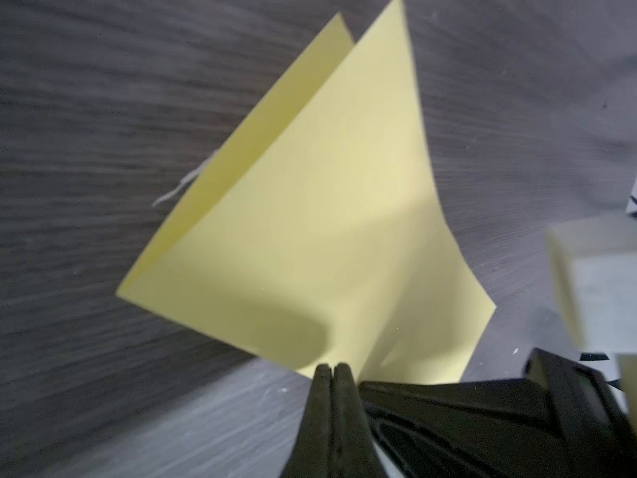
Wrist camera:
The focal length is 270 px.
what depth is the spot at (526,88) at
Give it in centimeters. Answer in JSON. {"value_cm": 16.1}
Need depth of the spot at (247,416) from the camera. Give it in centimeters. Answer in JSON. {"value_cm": 10.7}
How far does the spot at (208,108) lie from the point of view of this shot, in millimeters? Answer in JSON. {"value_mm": 72}
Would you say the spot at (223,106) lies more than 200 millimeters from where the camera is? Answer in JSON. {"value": false}
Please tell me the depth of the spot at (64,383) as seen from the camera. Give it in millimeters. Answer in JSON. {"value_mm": 72}
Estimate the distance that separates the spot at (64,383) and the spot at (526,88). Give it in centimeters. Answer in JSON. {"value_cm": 24.9}
